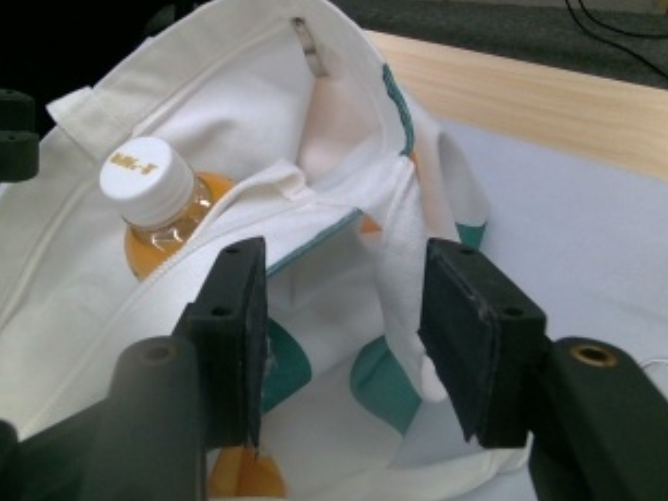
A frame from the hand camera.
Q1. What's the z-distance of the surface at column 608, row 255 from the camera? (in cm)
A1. 29.1

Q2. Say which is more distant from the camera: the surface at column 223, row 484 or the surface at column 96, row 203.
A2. surface at column 96, row 203

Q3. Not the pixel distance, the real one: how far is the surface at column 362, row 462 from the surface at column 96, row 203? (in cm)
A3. 20.6

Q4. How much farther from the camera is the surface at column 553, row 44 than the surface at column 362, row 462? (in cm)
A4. 108.8

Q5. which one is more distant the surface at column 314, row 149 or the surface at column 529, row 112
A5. surface at column 529, row 112

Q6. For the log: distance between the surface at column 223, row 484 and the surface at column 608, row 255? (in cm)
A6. 25.1

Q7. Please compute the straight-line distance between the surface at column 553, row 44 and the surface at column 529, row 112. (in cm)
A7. 114.5

